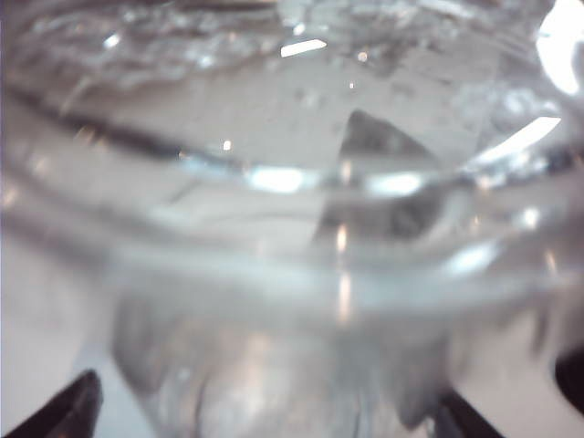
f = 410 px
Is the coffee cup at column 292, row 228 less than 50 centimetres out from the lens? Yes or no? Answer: Yes
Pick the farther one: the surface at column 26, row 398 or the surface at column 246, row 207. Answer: The surface at column 246, row 207
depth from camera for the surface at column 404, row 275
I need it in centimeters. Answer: 20.2 centimetres
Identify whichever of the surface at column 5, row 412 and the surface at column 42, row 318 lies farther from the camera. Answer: The surface at column 42, row 318
